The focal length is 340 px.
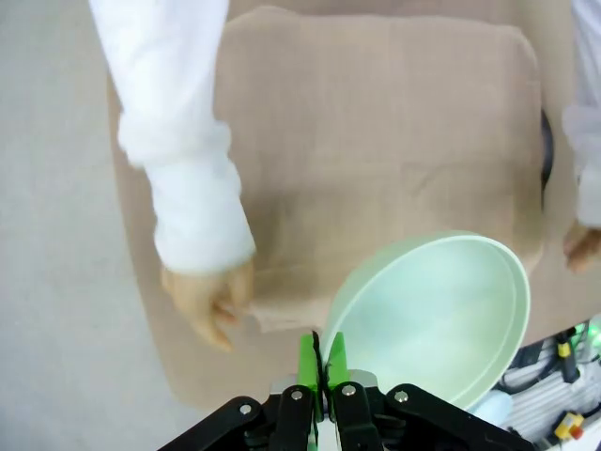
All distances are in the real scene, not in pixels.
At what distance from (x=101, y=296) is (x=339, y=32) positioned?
39.2 cm

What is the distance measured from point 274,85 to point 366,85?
0.314 feet

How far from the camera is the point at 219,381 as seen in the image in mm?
396

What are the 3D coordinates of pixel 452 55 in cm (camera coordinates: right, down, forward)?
(18.4, -20.7, 33.3)

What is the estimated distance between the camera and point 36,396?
1.187 feet

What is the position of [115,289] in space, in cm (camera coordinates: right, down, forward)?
(-20.3, 6.5, 34.7)

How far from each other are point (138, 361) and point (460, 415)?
1.292ft

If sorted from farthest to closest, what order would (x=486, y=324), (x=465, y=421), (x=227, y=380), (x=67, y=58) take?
1. (x=227, y=380)
2. (x=67, y=58)
3. (x=486, y=324)
4. (x=465, y=421)

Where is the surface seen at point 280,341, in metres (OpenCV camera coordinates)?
(-0.018, 0.132, 0.400)

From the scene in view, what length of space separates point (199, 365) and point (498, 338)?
336 mm

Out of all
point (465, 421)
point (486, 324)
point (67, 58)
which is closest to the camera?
point (465, 421)

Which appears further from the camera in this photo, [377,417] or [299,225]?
[299,225]

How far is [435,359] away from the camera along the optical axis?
0.571 ft

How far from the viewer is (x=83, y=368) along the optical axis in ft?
1.197

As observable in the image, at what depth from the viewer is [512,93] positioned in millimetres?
354

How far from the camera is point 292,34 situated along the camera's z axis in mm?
308

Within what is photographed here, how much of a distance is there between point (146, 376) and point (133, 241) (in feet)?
0.588

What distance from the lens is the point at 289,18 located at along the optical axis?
0.992ft

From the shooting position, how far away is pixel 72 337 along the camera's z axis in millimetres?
351

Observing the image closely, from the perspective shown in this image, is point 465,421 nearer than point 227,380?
Yes

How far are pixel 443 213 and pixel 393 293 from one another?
0.251 meters

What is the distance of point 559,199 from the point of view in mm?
407

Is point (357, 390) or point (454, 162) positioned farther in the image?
point (454, 162)
